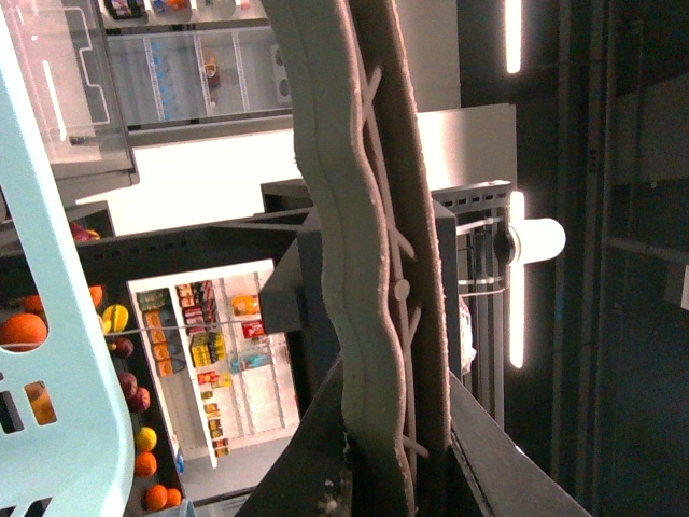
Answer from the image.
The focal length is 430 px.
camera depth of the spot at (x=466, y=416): 7 centimeters
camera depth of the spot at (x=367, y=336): 7 centimeters
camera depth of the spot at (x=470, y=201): 75 centimeters
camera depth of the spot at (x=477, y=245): 80 centimeters
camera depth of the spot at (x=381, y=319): 7 centimeters
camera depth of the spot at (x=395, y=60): 7 centimeters
